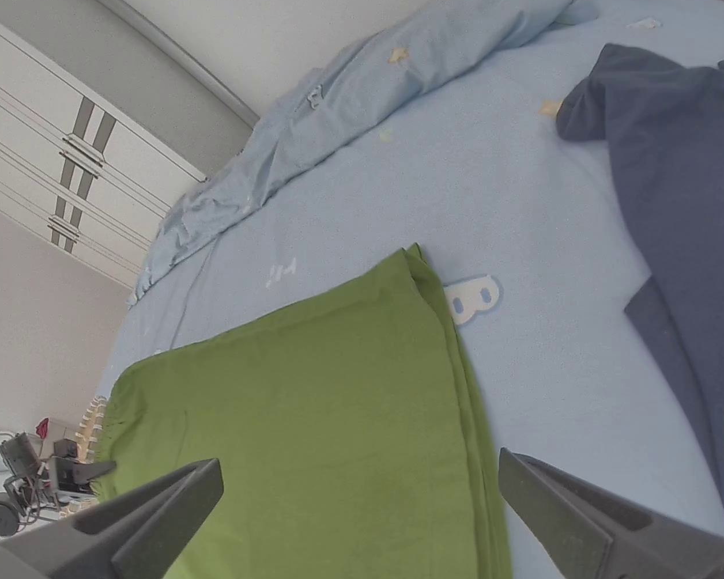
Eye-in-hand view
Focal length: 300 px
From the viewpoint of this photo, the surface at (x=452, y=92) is 0.342 m away.
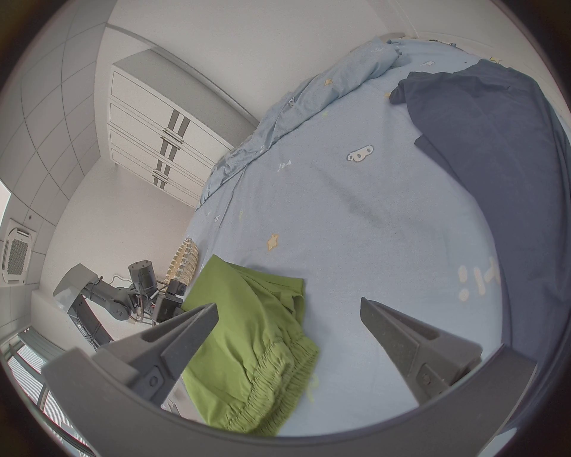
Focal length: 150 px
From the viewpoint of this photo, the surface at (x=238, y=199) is 0.556 m away.
